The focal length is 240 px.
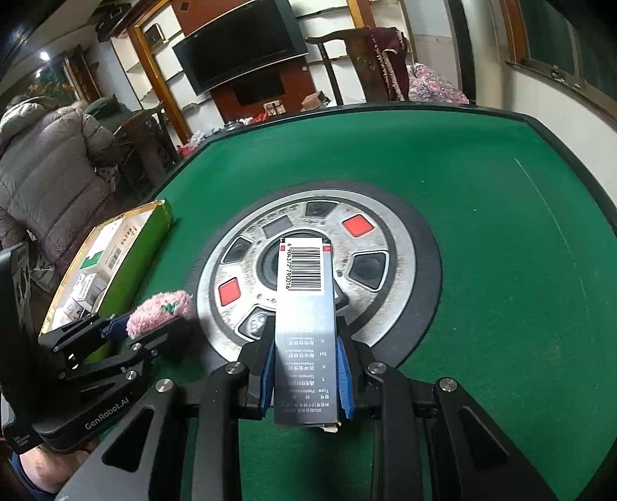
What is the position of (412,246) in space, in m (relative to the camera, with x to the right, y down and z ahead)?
(0.087, -0.011, 0.178)

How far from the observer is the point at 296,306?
0.11 metres

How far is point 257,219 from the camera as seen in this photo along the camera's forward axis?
10.29 inches

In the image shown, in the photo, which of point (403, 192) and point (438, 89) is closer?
point (403, 192)

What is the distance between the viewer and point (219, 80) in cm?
169.3

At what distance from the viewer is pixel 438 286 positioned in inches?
5.93

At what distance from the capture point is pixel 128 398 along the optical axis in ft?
0.27

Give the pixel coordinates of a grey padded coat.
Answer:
(42, 166)

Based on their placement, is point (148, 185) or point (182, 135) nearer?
point (148, 185)

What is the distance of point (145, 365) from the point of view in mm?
108

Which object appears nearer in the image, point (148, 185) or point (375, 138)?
point (375, 138)

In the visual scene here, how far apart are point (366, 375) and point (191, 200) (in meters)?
0.39

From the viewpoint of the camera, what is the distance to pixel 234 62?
60.07 inches

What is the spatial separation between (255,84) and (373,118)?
2.06 meters

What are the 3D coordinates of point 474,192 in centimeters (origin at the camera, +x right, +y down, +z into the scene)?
(17.8, -7.2, 19.6)

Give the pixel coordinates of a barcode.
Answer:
(304, 268)

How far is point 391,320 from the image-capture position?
0.15 metres

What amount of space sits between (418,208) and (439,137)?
0.18 metres

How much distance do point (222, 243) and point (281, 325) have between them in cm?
17.6
